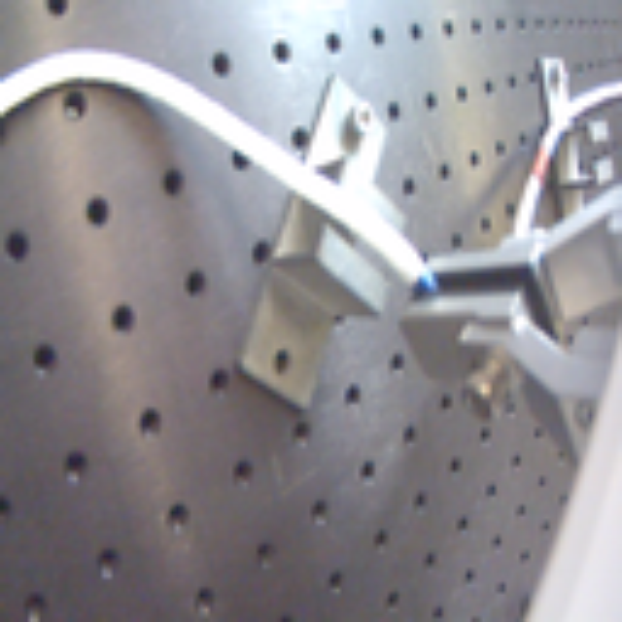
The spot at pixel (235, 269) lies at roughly 0.161 meters from the camera.
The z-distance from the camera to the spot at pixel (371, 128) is 0.188 meters.
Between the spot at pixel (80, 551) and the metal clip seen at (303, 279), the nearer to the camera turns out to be the spot at pixel (80, 551).
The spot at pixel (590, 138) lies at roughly 0.247 meters from the camera.
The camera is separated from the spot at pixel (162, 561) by 0.146 meters.
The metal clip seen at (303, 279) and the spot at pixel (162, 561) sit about 0.081 meters from each other.
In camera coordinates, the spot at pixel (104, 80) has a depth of 0.134 meters.
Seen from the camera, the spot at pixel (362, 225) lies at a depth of 0.139 meters.
